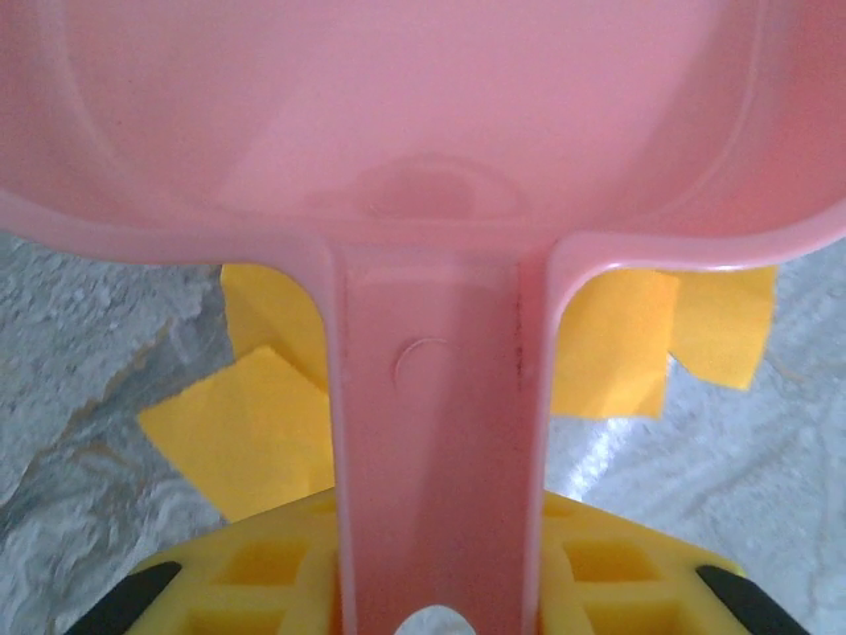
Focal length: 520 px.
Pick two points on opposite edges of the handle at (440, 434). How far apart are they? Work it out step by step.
Actual size ≈ 4.3 cm
Opposite edges: (440, 254), (440, 603)
Size in the image = 603 - 254 = 349 px
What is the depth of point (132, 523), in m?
0.165
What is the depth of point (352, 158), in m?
0.090
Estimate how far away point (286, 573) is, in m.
0.067
